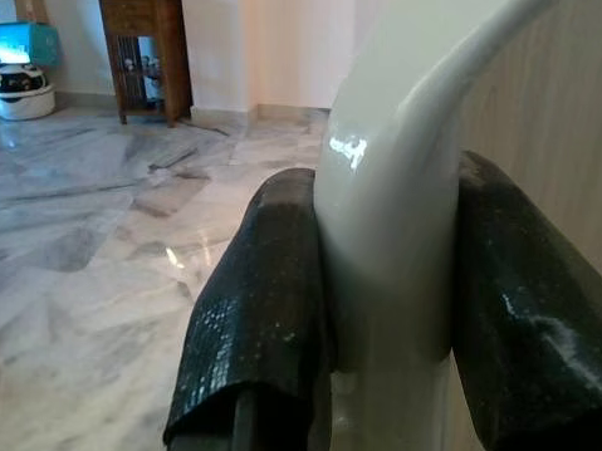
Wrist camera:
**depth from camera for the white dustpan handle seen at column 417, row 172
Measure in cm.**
6.2

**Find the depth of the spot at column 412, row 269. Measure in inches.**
2.7

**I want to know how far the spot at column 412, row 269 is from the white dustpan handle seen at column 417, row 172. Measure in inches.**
0.5

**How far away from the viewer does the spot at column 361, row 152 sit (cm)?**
6.5

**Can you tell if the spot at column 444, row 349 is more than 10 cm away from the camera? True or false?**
false

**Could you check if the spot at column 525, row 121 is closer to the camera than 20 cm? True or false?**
false

